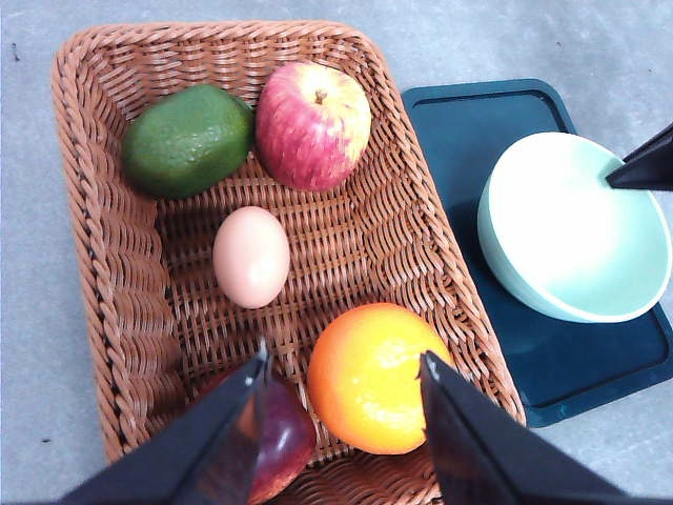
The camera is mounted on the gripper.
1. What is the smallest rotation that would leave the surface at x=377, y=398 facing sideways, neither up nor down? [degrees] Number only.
75
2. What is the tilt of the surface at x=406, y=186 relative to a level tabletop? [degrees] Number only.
66
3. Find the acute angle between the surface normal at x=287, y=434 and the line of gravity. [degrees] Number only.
24
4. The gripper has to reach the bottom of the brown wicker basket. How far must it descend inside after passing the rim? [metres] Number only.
0.056
